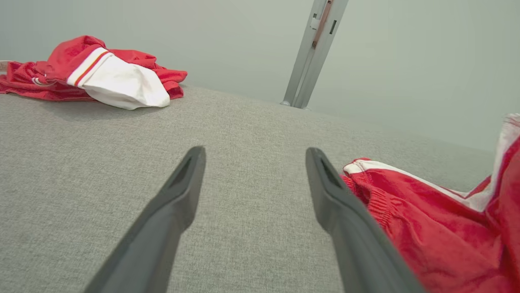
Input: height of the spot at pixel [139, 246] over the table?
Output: 136 millimetres
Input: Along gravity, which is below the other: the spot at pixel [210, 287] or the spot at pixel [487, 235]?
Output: the spot at pixel [210, 287]
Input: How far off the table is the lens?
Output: 200 millimetres
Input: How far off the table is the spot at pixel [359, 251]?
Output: 143 millimetres
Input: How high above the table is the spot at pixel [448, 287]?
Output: 17 millimetres
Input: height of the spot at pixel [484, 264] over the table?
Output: 39 millimetres
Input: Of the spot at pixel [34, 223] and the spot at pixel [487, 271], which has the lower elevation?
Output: the spot at pixel [34, 223]
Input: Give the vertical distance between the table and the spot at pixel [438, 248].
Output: 36 millimetres
